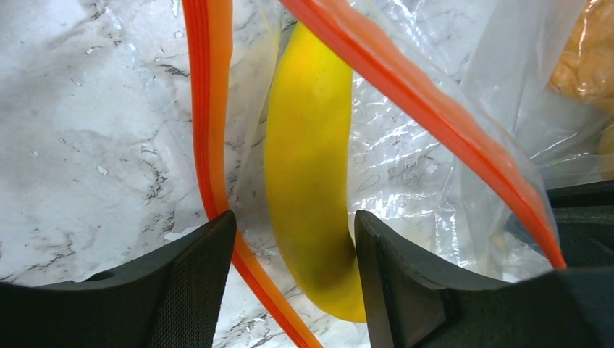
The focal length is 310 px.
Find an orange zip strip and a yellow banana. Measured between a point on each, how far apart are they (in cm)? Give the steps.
Orange zip strip: pixel (203, 51), depth ≈ 11.5 cm
Yellow banana: pixel (310, 101), depth ≈ 11.4 cm
Offset in the image plane ≈ 4.4 cm
Depth offset = 11.5 − 11.4 = 0.1 cm
Straight-line distance = √(offset in the image plane² + depth offset²) = √(4.4² + 0.1²) = 4.4 cm
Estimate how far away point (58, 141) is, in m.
0.121
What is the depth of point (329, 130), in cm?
12.0
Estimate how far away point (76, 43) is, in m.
0.108
